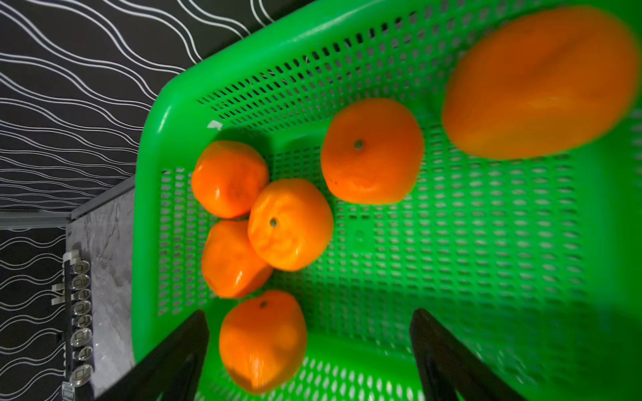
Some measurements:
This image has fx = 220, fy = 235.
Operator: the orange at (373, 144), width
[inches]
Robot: 2.7 inches
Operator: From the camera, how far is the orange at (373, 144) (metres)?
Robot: 0.143 metres
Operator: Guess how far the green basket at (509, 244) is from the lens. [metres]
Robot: 0.154 metres
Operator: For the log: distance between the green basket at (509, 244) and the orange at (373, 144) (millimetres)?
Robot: 115 millimetres
